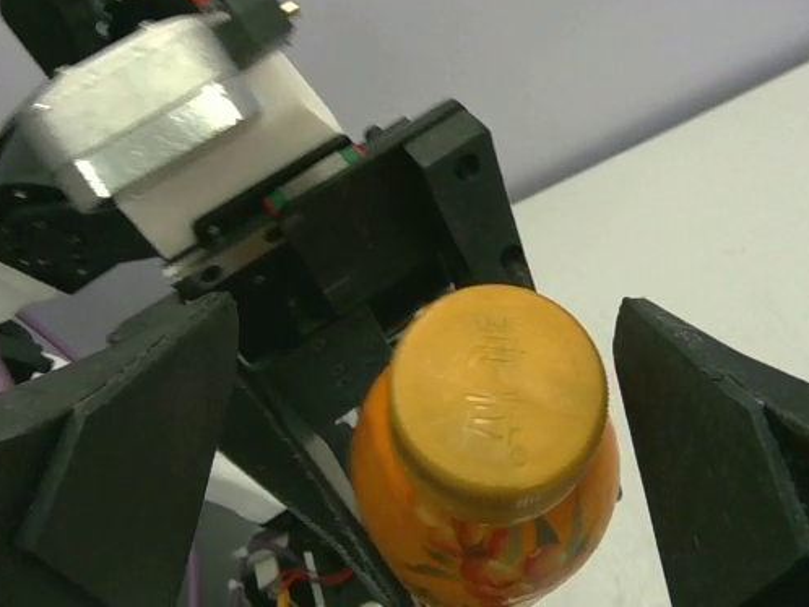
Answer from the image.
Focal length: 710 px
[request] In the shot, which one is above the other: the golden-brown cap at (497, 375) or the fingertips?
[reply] The fingertips.
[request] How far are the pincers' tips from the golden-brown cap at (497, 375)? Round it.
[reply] Roughly 3 cm.
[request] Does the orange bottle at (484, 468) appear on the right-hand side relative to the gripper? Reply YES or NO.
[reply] YES
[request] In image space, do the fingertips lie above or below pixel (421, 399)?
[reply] Above.
